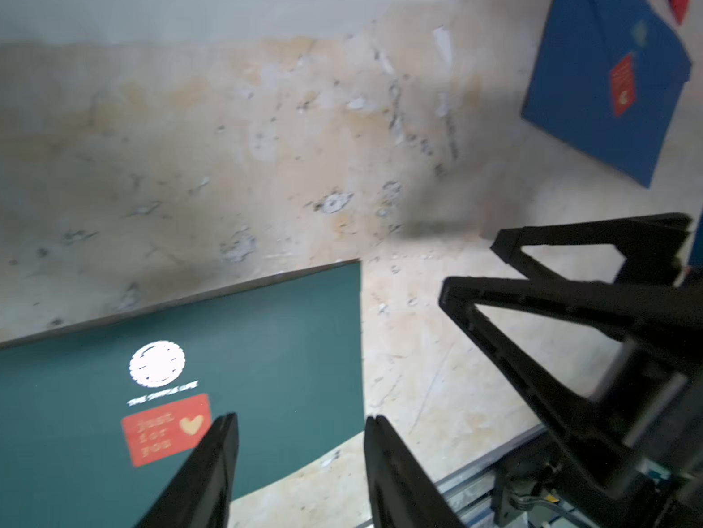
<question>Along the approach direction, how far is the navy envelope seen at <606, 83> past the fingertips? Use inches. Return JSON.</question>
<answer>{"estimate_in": 8.2}</answer>
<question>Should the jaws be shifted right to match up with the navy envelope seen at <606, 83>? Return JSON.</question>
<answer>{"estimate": true}</answer>
